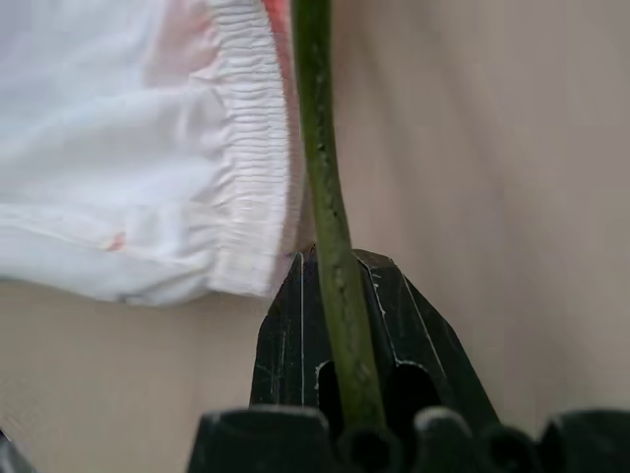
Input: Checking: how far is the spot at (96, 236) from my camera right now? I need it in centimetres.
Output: approx. 15 centimetres
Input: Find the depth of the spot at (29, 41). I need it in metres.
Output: approx. 0.19 metres
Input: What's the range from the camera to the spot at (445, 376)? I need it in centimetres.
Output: approx. 6 centimetres
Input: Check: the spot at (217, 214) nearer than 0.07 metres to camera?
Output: no
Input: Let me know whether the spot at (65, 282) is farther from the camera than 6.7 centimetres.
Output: yes
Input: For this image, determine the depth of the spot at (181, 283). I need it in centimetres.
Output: approx. 14 centimetres
